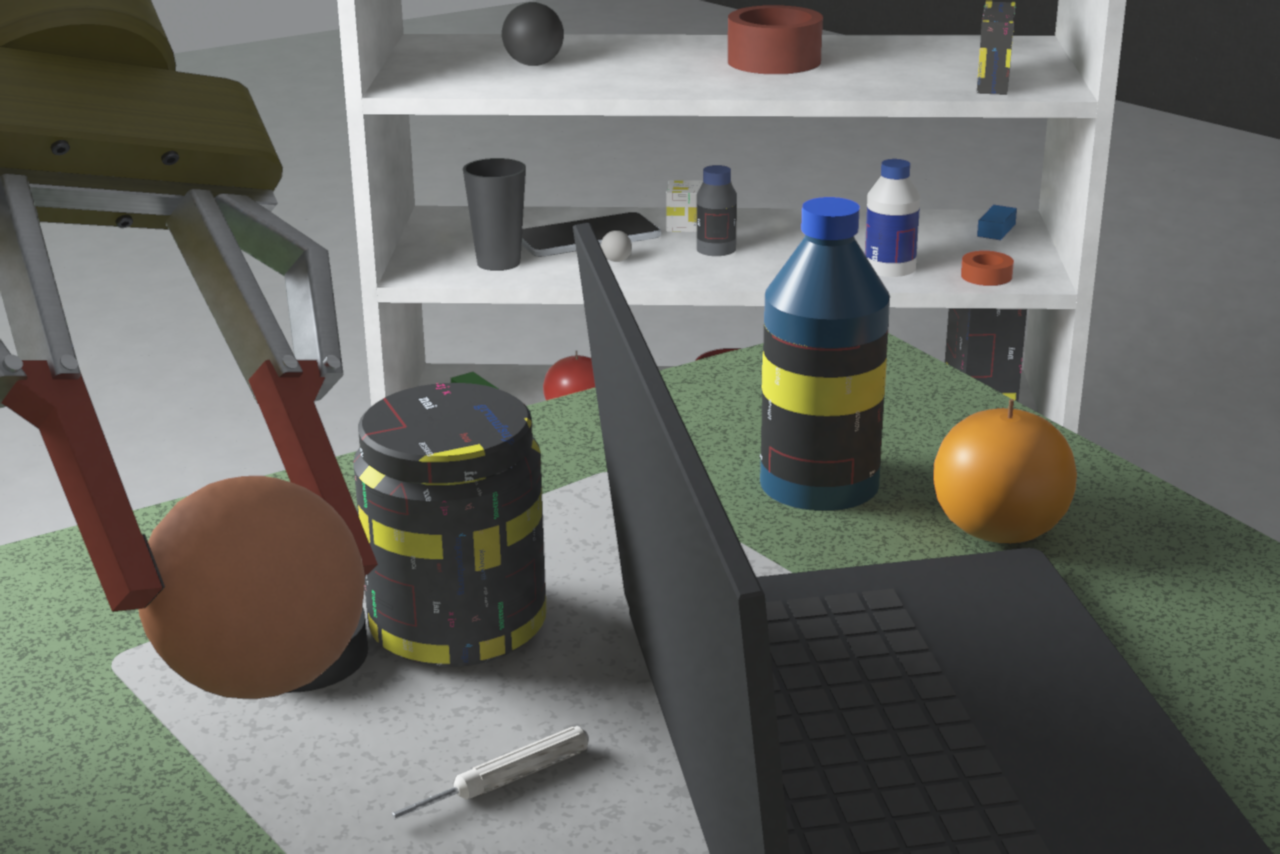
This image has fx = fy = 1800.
Camera-wise, the screwdriver at pixel column 509, row 767 or the bottle at pixel column 824, row 367, which is closer?
[A] the bottle [B] the screwdriver
[B]
Which of these two is further from the camera: the jar at pixel column 452, row 523, the ball at pixel column 253, row 587?
[A] the jar [B] the ball
[A]
what depth is the surface at column 890, row 348 at
[A] 1180 mm [B] 552 mm
[A]
Nearer to camera: the surface at column 44, row 553, or the surface at column 455, row 116?
[A] the surface at column 44, row 553 [B] the surface at column 455, row 116
[A]
What's the depth to the surface at column 1173, row 758?
[A] 381 mm [B] 764 mm
[B]
